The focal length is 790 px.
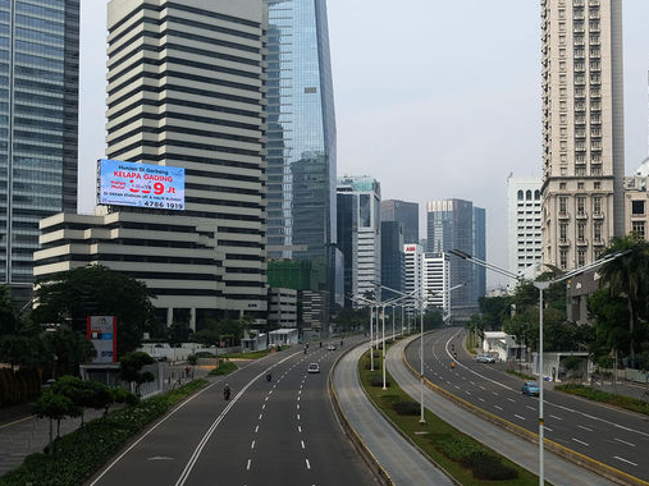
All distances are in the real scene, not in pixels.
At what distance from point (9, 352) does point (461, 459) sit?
39590 mm

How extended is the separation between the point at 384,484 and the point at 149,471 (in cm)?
1348

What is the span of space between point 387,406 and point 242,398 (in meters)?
18.0

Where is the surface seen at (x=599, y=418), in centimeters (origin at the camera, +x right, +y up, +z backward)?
(2251, -1438, -6244)

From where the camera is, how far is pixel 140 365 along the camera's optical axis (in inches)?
3076

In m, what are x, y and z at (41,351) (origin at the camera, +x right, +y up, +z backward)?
(-23.32, -9.13, -68.15)

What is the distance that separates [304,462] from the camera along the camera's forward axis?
44660mm

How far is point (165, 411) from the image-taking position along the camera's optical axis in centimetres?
6974

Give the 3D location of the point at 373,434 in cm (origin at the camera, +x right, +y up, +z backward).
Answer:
(342, -1325, -5410)

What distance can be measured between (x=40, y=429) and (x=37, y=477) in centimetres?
2401

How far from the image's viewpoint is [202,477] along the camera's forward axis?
133ft

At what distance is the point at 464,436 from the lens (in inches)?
2017

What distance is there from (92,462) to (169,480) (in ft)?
18.0

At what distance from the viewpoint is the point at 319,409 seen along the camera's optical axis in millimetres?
70568

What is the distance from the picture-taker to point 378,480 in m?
38.8

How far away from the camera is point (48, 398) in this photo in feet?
149

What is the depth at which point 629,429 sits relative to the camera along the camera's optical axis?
56.2 metres
